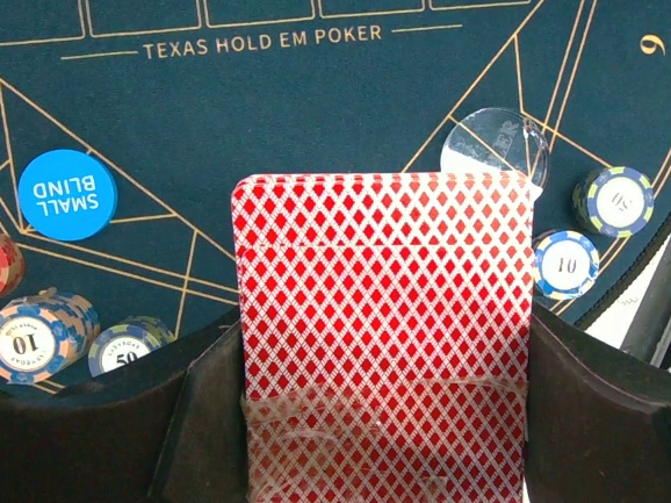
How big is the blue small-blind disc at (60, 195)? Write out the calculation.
Physical size ≈ 5.2 cm
Endpoints: (19, 195), (116, 195)
Size in the image = 116 − 19 = 97 px
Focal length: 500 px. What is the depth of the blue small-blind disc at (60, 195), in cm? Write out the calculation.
Depth = focal length × physical size / size in the image = 500 × 5.2 / 97 = 26.8 cm
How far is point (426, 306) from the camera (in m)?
0.11
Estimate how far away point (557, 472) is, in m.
0.10
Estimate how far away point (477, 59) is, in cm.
29.1
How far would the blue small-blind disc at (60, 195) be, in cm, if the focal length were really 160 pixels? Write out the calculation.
Depth = focal length × physical size / size in the image = 160 × 5.2 / 97 = 8.6 cm
